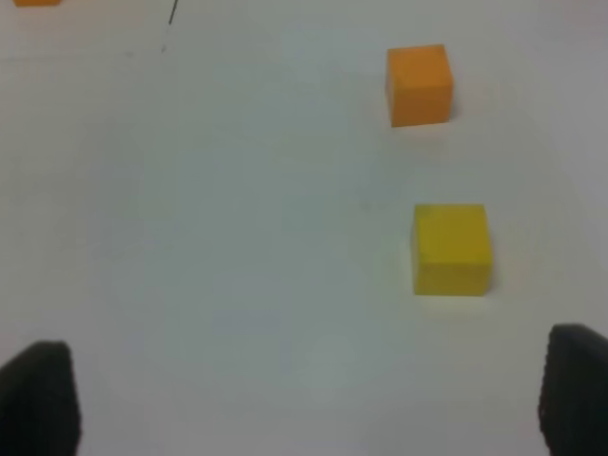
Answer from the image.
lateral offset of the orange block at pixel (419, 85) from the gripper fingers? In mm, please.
Right by 97 mm.
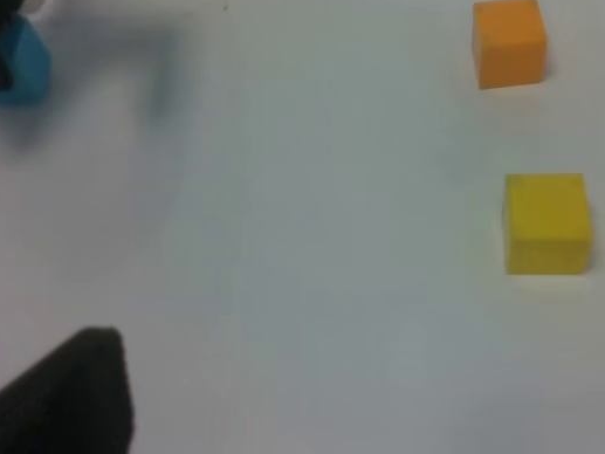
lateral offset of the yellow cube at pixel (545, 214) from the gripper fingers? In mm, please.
Right by 96 mm.
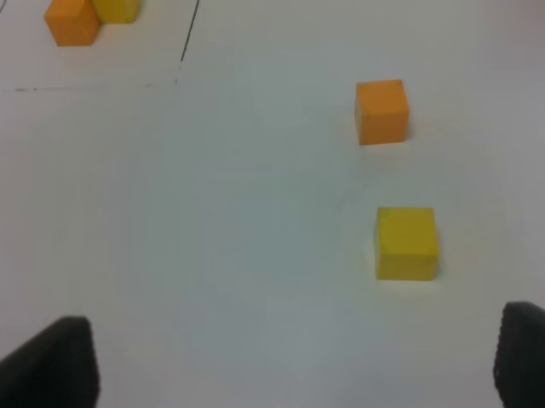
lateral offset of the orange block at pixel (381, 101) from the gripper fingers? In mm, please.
Right by 95 mm.
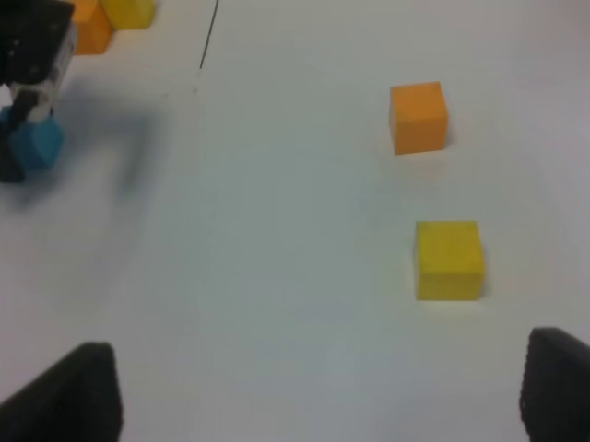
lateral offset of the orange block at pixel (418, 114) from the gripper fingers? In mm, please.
Right by 98 mm.
